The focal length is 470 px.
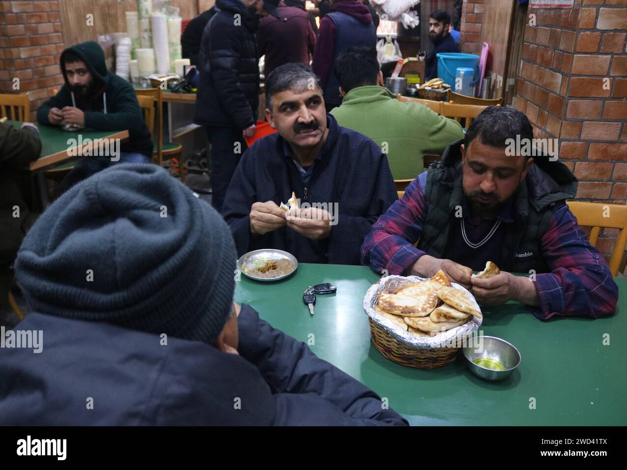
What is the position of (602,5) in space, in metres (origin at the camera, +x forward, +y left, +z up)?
(2.43, -1.49, 1.18)

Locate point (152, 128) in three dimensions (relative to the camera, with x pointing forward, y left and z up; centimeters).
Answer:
(476, 162, 108)

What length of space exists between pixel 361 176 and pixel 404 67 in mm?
3870

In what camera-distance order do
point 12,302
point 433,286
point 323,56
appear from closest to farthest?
point 433,286 → point 12,302 → point 323,56

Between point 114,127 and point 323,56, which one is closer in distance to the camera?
point 114,127

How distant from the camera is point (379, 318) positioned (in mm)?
1387

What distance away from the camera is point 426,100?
4.31 meters

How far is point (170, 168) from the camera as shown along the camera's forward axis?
5.89 meters

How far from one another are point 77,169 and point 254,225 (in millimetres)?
2414

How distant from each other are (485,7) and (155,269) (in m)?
6.34

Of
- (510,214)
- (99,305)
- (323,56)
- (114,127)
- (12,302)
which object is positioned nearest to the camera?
(99,305)

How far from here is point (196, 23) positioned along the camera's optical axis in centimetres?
588

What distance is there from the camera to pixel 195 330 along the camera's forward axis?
2.62ft

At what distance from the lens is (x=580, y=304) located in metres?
1.65

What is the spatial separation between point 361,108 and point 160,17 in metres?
4.24

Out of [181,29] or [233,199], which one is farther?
[181,29]

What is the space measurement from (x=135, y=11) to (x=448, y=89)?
4.39m

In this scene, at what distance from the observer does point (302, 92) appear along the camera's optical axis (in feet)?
7.85

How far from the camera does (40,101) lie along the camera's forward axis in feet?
16.2

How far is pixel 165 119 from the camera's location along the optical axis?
6040mm

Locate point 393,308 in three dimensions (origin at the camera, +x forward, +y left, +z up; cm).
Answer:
(144, -24, -22)

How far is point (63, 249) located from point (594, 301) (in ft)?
5.46
